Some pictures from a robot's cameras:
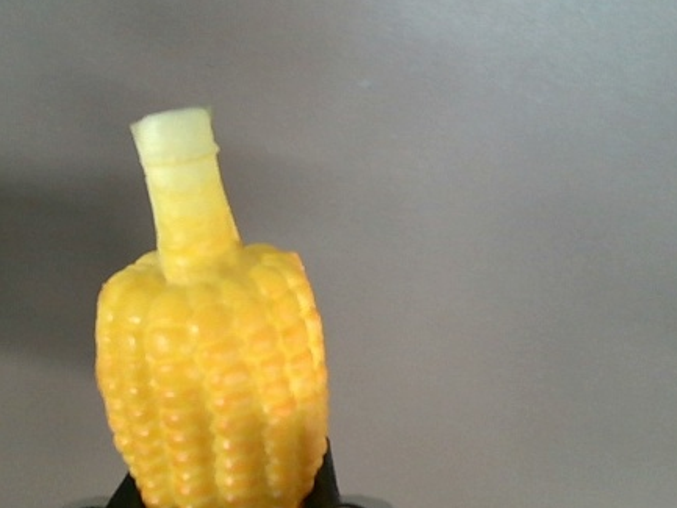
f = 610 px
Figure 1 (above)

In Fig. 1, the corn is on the left.
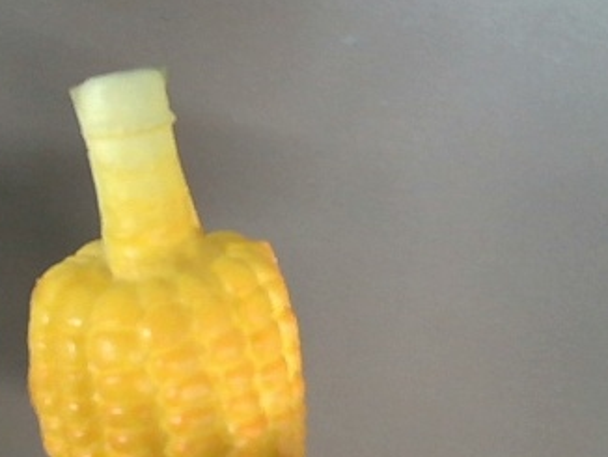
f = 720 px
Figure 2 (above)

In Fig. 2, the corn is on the left.
